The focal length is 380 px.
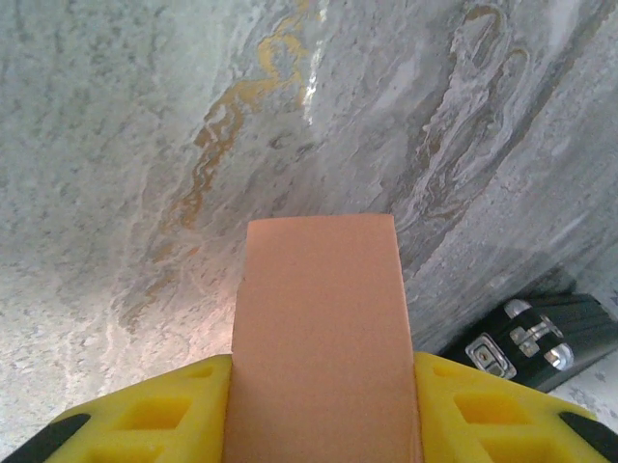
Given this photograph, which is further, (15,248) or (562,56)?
(562,56)

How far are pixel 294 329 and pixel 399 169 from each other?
3.09 inches

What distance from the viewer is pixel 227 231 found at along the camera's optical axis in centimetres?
12.4

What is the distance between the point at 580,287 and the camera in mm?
433

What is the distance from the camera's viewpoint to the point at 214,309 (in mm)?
153

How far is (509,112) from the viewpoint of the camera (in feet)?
0.472

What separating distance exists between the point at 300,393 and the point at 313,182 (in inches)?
2.67

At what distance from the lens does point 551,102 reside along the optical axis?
151 mm

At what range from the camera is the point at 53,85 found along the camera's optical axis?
74 mm

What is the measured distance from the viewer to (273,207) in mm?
126

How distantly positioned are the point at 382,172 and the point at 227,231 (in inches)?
2.31

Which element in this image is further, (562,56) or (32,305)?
(562,56)

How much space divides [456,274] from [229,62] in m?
0.198

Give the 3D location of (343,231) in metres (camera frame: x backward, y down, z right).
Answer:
(-0.098, 0.000, 0.008)

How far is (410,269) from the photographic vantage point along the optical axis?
20.5 cm

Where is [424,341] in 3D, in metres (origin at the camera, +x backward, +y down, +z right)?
(-0.314, 0.091, 0.092)

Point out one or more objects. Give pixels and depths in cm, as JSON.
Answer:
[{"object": "paper box", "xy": [319, 318], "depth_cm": 8.7}]

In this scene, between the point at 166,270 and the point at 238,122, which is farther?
the point at 166,270
